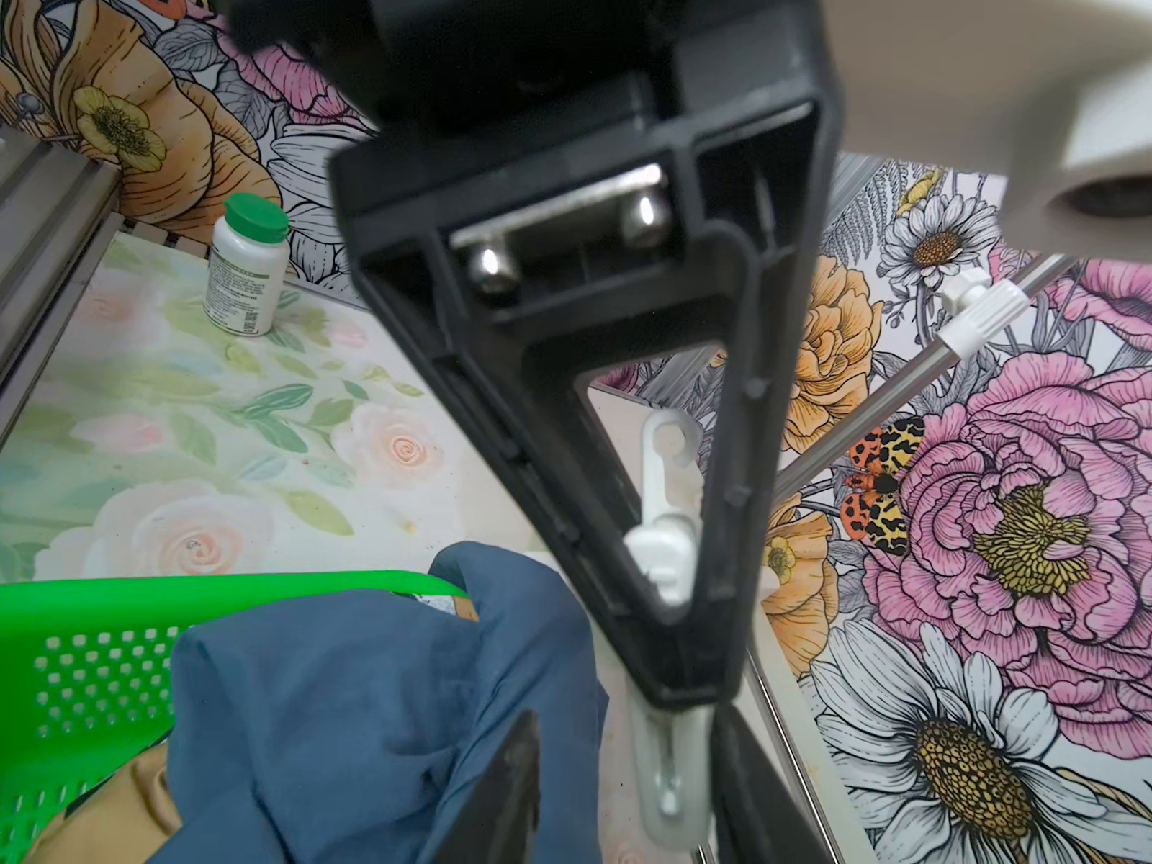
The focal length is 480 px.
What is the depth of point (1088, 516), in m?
0.45
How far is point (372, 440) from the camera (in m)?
0.44
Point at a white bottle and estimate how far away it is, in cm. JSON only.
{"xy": [247, 262], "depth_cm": 38.1}
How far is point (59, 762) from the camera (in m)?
0.23
